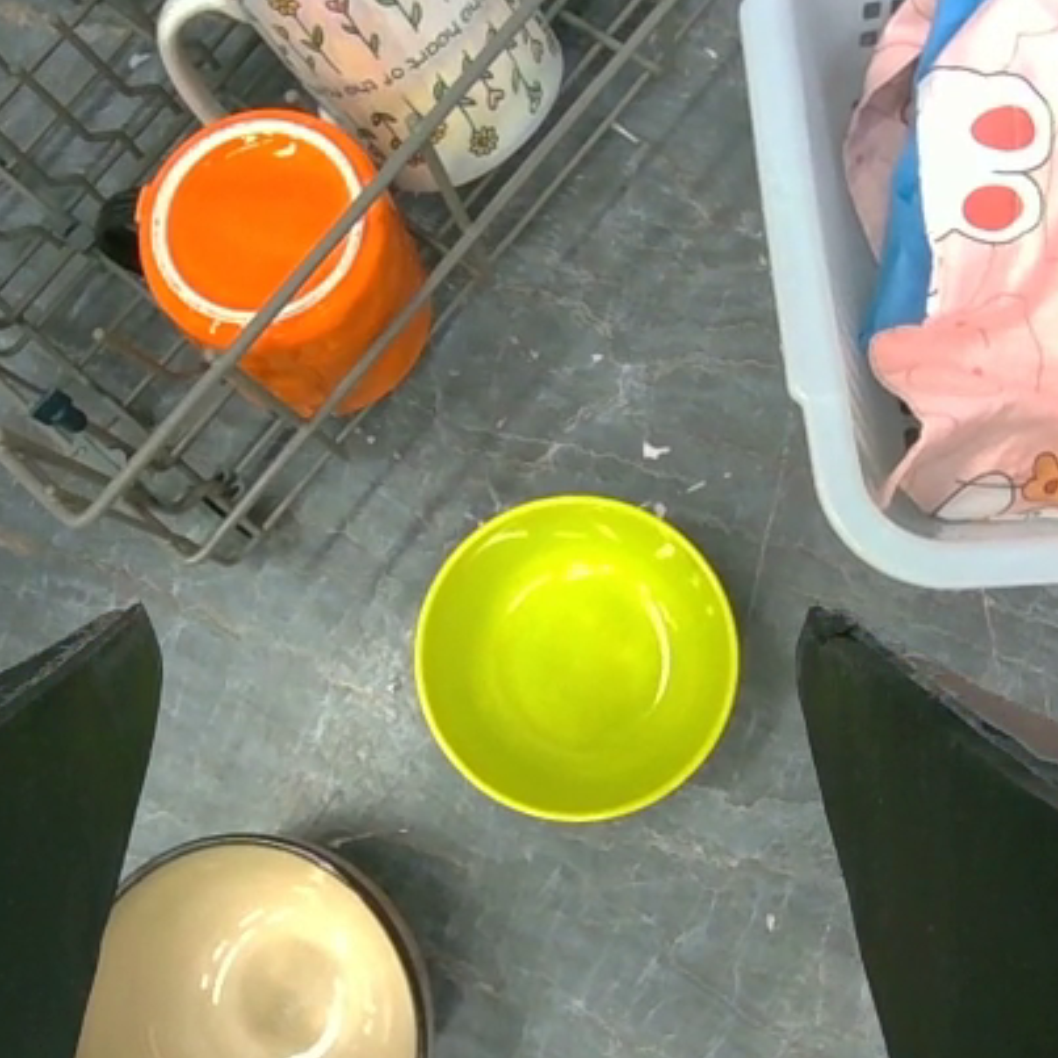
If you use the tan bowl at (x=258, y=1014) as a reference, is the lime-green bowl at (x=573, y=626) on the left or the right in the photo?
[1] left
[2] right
2
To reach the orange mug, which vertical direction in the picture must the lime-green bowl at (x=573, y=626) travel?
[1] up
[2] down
1
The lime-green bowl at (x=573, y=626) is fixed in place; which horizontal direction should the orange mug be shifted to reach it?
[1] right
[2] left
1
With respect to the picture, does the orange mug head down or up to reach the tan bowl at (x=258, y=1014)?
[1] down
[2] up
1
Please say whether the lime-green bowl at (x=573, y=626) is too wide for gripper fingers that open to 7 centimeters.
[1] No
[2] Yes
2
